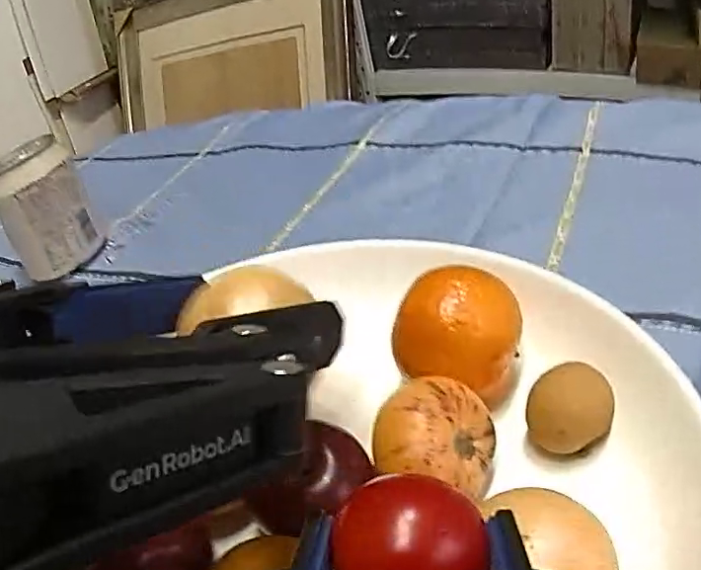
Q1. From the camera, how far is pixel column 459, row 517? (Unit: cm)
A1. About 10.5 cm

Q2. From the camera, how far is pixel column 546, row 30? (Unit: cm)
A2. About 110.4 cm

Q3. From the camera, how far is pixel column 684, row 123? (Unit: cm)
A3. About 37.4 cm

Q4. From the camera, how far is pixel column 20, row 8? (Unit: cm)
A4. About 120.5 cm

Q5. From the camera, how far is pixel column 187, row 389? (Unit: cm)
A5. About 8.9 cm

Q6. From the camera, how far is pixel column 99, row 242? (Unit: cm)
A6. About 40.8 cm

